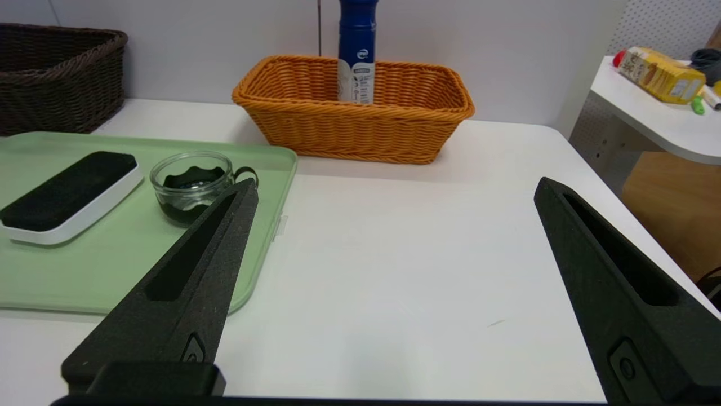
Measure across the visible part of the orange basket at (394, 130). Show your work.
Physical size ≈ 27.2 cm
Opposite edges: (235, 102), (469, 117)
Apparent size = √((469 − 235)² + (117 − 102)²) = 234 px
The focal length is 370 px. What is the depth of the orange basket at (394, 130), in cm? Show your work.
Distance from the camera = focal length × physical size ÷ apparent size = 370 × 27.2 ÷ 234 = 43.0 cm
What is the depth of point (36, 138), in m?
0.482
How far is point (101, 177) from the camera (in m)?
0.374
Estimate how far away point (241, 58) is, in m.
0.586
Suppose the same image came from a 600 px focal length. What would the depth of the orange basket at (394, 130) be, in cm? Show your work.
Distance from the camera = focal length × physical size ÷ apparent size = 600 × 27.2 ÷ 234 = 69.7 cm
